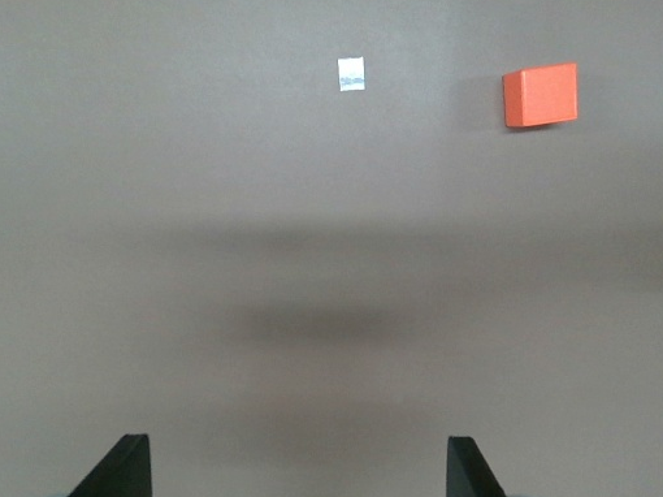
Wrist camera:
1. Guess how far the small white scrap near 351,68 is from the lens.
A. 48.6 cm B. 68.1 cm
A
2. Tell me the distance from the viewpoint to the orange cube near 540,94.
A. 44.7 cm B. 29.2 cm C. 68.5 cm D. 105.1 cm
A
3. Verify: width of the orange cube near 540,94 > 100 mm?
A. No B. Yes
A
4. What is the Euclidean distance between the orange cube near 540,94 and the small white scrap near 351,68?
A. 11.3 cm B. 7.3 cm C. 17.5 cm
C
